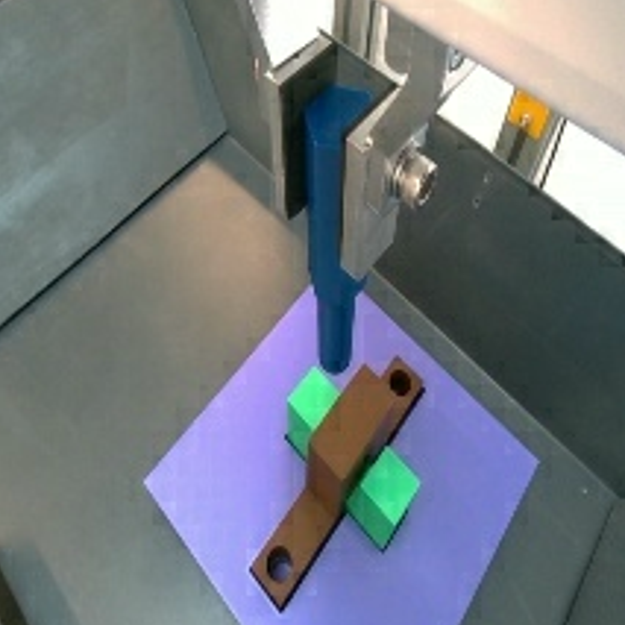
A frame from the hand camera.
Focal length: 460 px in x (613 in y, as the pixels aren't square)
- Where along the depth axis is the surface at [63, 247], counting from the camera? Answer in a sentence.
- The surface at [63, 247] has a depth from the camera of 0.505 metres.
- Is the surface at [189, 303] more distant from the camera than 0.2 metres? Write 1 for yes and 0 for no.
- 1
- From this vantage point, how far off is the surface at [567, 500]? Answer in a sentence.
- The camera's distance to the surface at [567, 500] comes out to 0.423 metres.
